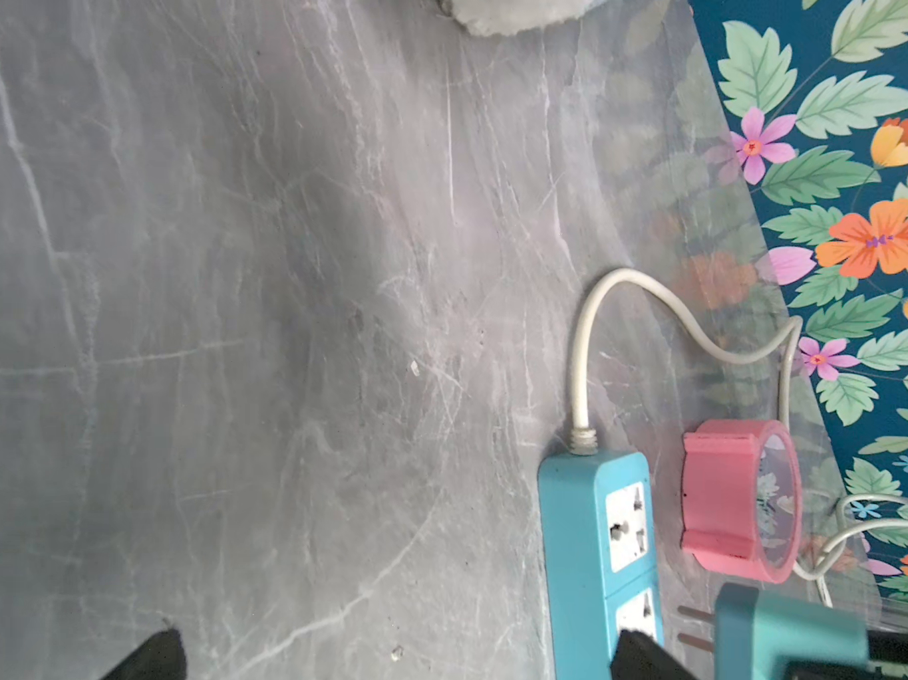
- Should the TCP slide left or right to align with the pink alarm clock at 736,503?
= right
- How far is the teal plug adapter at 785,649 from where the fingertips are in centimeters? Number only.
= 17.6
- Tell me how much farther the gripper must advance to line up with the pink alarm clock at 736,503. (in centimeters) Number only.
= 16.4
